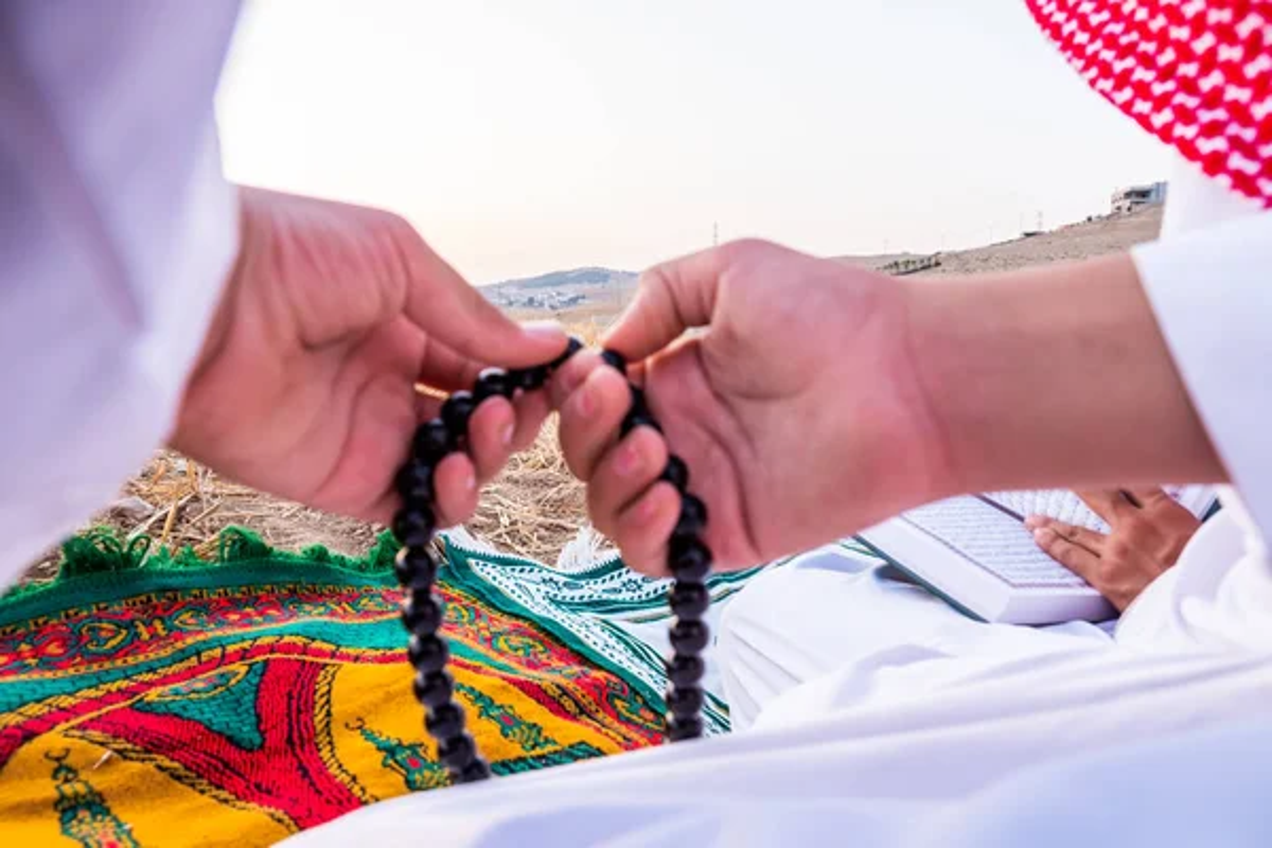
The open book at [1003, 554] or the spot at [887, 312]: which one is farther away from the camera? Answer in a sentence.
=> Between the spot at [887, 312] and the open book at [1003, 554], the one that lies farther from the camera is the open book at [1003, 554].
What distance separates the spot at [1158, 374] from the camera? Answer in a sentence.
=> Looking through the camera, the spot at [1158, 374] is about 66.6 centimeters away.
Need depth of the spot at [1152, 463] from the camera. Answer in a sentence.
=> From the look of it, the spot at [1152, 463] is 68.1 centimeters from the camera.
